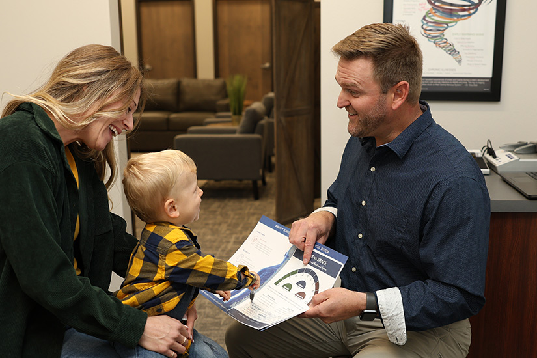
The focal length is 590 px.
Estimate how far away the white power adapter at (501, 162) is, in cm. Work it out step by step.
Edges: (485, 160), (519, 158)
True span ≈ 14.4 cm
Span in the image = √((519 − 485)² + (160 − 158)²) = 34 px
Distance from the camera = focal length × true span / span in the image = 590 × 14.4 / 34 = 249.9 cm
